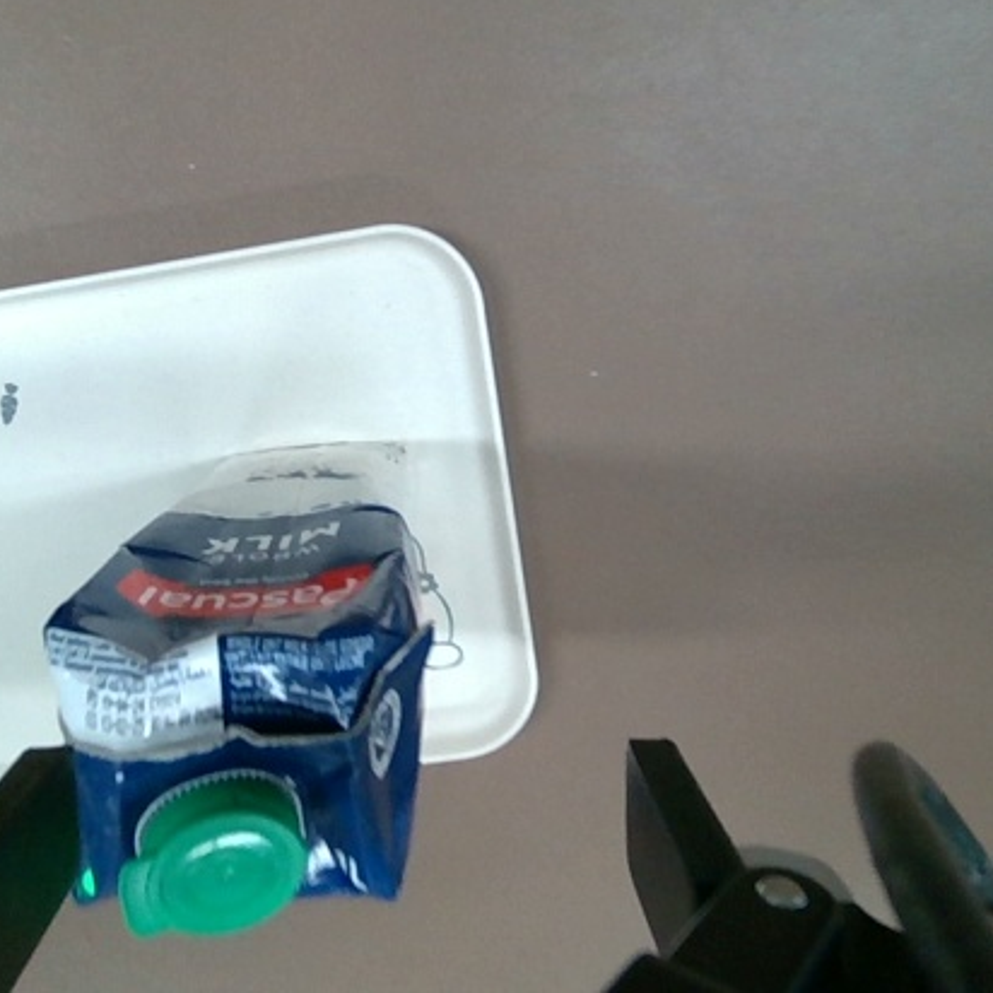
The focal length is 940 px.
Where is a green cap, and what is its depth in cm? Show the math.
Location: (218, 866)
Edges: (138, 854), (307, 854)
Size in the image = 307 − 138 = 169 px
Physical size ≈ 3.0 cm
Depth = focal length × physical size / size in the image = 940 × 3.0 / 169 = 16.7 cm
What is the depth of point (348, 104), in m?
0.348
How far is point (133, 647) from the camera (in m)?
0.188
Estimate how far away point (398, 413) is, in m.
0.365
